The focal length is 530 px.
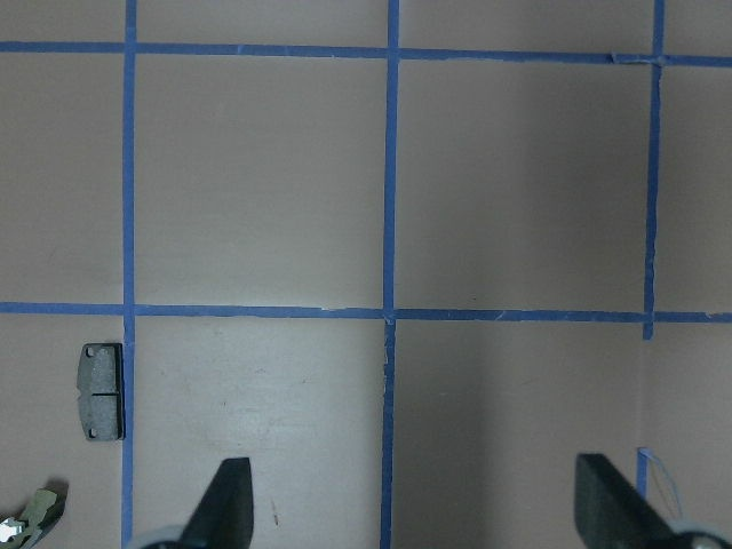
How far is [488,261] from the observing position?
0.492 m

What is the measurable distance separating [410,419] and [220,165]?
0.293 m

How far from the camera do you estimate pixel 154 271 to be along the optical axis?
0.487 meters

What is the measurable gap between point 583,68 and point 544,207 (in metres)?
0.133

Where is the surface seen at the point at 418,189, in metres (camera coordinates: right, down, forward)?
(0.043, -0.078, 0.488)

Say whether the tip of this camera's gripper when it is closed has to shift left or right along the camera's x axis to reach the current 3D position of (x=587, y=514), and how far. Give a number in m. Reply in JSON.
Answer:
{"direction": "right", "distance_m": 0.044}

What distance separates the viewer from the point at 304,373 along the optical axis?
0.492 meters

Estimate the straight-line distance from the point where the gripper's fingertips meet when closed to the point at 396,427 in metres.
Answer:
0.345

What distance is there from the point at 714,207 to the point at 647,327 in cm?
12.8

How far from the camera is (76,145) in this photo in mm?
482

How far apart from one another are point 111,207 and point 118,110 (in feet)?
0.291

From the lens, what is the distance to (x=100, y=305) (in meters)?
0.487

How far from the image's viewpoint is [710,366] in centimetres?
49.8

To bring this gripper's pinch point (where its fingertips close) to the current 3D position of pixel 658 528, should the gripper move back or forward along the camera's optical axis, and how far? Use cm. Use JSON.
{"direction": "back", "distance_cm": 5.0}

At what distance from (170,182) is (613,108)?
0.414m

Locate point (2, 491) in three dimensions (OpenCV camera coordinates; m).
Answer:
(-0.343, 0.203, 0.490)

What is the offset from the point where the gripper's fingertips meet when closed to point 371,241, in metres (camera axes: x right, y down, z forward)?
(-0.012, -0.088, 0.329)

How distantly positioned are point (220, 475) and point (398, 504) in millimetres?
404

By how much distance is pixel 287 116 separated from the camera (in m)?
0.484

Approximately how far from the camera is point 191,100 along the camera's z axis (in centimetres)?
48.3

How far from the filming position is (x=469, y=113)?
0.487 meters

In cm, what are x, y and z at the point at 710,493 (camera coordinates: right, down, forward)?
(32.4, 21.0, 50.2)
